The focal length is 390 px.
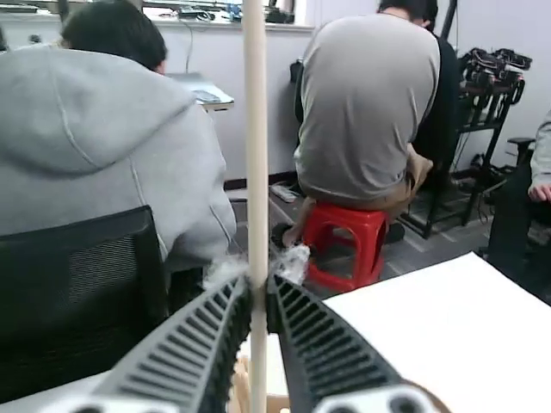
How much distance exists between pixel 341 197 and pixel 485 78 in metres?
0.99

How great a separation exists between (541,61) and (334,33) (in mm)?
1576

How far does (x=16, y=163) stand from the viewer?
578 mm

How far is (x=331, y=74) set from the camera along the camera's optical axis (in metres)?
1.15

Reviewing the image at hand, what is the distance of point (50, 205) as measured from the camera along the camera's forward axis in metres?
0.60

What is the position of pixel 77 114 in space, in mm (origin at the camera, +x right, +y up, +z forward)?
(-290, 134, 572)

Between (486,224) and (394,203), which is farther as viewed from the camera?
(486,224)

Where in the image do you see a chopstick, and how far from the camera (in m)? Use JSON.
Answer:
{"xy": [256, 129], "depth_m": 0.122}

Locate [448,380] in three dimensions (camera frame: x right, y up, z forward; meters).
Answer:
(0.211, -0.212, 0.474)

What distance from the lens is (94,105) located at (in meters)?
0.58

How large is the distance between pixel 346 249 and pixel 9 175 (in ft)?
4.62

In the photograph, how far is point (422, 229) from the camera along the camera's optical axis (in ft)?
6.58

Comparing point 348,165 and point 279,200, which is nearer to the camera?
point 348,165

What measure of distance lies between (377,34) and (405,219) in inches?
47.19

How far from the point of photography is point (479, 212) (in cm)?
220.6

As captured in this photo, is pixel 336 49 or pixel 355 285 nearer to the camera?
pixel 336 49

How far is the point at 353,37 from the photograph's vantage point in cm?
111.9

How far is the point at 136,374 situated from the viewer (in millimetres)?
84
